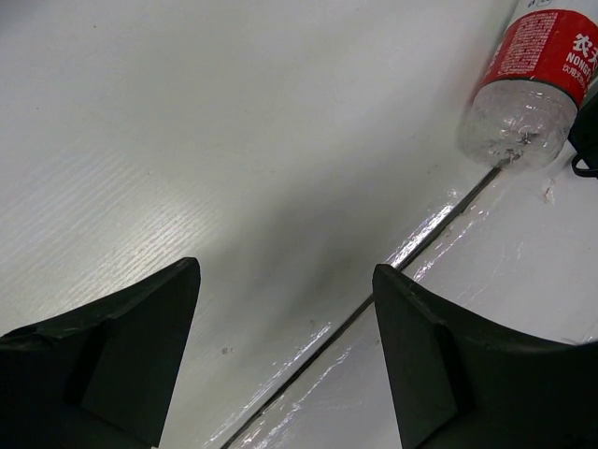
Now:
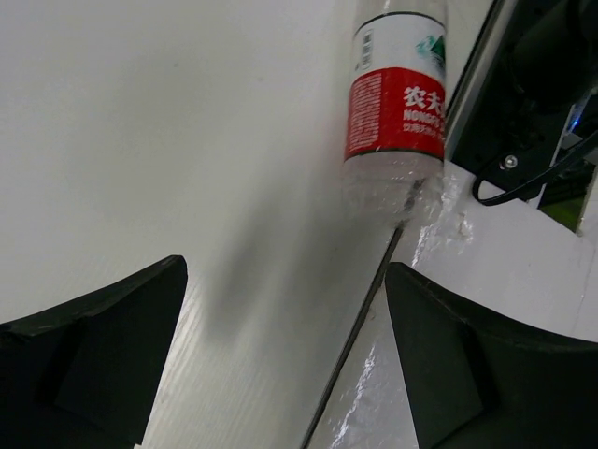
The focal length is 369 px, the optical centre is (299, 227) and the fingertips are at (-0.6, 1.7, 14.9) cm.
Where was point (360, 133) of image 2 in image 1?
[515, 61]
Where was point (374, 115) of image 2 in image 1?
[537, 48]
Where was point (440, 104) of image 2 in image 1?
[596, 62]
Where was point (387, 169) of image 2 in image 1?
[531, 99]
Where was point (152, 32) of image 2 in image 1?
out of view
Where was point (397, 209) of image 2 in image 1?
[522, 137]
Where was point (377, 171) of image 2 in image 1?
[521, 98]
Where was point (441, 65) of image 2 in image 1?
out of view
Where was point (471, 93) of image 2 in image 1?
out of view
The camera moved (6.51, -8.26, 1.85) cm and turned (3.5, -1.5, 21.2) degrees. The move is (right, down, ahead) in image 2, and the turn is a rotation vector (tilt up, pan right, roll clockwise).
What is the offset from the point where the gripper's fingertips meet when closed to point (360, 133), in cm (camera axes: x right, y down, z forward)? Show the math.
Same point in image 1: (515, 61)
Lens distortion: small
Without the rotation = (515, 61) rotated by (-3.5, 1.5, -21.2) degrees = (451, 18)
Disparity in y = 18 - 133 = -115 px
Pixels from centre = 18 - 227 = -209 px
Depth = (focal length · move down - pixels from centre · move ahead) / disparity = (369 · (-8.26) - (-209) · 1.85) / (-115) = (-3047.94 - (-386.65)) / (-115) = -2661.29 / (-115) = 23.1 cm
Right of the camera = (x - centre x) · depth / focal length = (360 - 299) · 23.1 / 369 = 3.8 cm
Down from the camera = (y - centre y) · depth / focal length = (133 - 227) · 23.1 / 369 = -5.9 cm
Offset = (right, down, depth) - fingertips = (3.8, -5.9, 23.1) - (-0.6, 1.7, 14.9) = (4.4, -7.6, 8.2) cm
Between the fingers? no
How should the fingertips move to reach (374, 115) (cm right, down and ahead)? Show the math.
Same point in image 1: (537, 48)
Lens distortion: small
Without the rotation = (537, 48) rotated by (-3.5, 1.5, -21.2) degrees = (467, -1)
Disparity in y = -1 - 115 = -116 px
Pixels from centre = -1 - 227 = -228 px
Depth = (focal length · move down - pixels from centre · move ahead) / disparity = (369 · (-8.26) - (-228) · 1.85) / (-116) = (-3047.94 - (-421.8)) / (-116) = -2626.14 / (-116) = 22.6 cm
Right of the camera = (x - centre x) · depth / focal length = (374 - 299) · 22.6 / 369 = 4.6 cm
Down from the camera = (y - centre y) · depth / focal length = (115 - 227) · 22.6 / 369 = -6.9 cm
Offset = (right, down, depth) - fingertips = (4.6, -6.9, 22.6) - (-0.6, 1.7, 14.9) = (5.2, -8.6, 7.7) cm
Between the fingers? no
